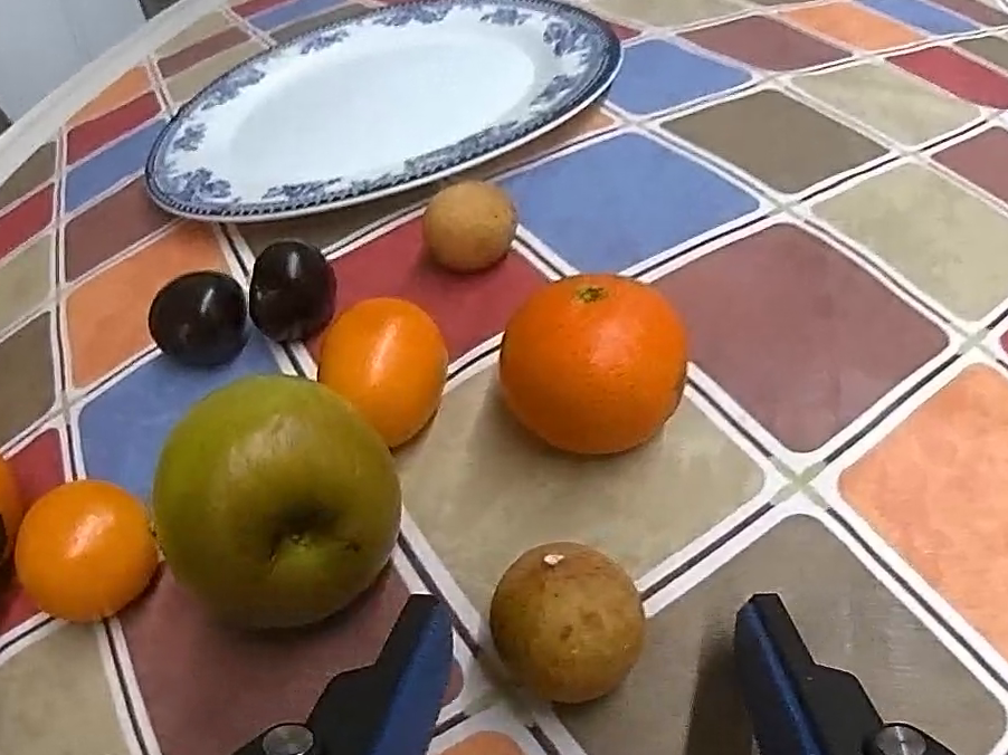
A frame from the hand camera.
Measuring x from the photo's centre, increasing to the right, is the green apple's horizontal error positive or negative?
Negative

Quick one: tapping the small brown fruit seen at 569,623 to move it farther from the green apple. left or right side, as seen in the image?
Left

